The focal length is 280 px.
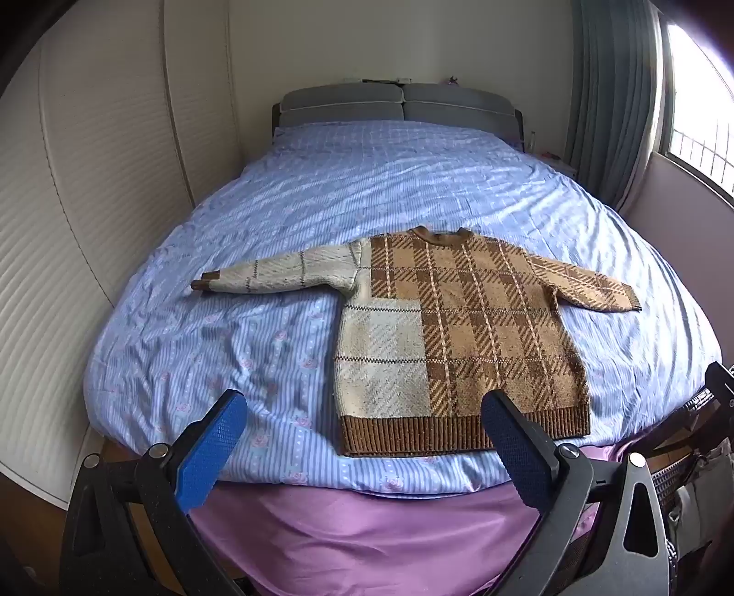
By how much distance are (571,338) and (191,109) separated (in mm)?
2214

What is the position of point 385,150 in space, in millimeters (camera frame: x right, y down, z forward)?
(106, -778, 1202)

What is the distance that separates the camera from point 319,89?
1.611m

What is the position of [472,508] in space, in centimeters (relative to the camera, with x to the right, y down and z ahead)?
(12.9, 23.3, 25.6)

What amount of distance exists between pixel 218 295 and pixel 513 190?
3.187ft

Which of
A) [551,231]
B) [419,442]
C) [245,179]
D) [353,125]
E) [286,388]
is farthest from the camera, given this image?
[353,125]

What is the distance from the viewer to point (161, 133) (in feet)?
3.472

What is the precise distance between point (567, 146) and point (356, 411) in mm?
2862

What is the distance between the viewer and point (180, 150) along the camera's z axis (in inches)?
50.21

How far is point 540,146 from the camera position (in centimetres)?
188.3

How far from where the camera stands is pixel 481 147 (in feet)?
4.366

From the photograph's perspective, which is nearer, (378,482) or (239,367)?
(378,482)

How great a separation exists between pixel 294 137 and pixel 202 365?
166.7 centimetres

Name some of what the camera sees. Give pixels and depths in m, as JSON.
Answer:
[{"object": "sweater", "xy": [458, 330], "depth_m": 0.424}, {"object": "bed", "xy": [367, 193], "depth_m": 0.769}]

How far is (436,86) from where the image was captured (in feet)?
5.160

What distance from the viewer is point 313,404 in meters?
0.354

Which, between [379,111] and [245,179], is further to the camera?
[379,111]

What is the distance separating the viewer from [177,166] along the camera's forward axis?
1.288 metres
